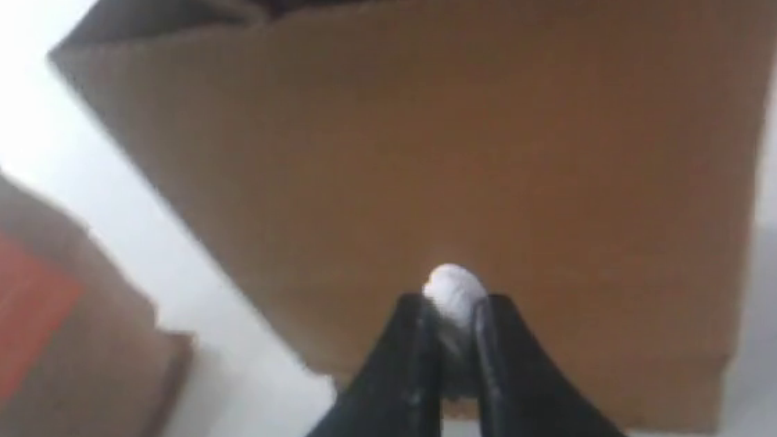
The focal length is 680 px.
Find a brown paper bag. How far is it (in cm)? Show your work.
Position in the image: (458, 142)
Edges: (55, 47), (758, 153)
Apparent span = sqrt((758 - 55)**2 + (153 - 47)**2) = 711 px
Physical span ~ 21.5 cm
Depth = focal length * physical span / apparent span = 680 * 21.5 / 711 = 20.6 cm
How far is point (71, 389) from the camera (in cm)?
35.9
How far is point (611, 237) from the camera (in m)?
0.23
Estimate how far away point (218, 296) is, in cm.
48.9
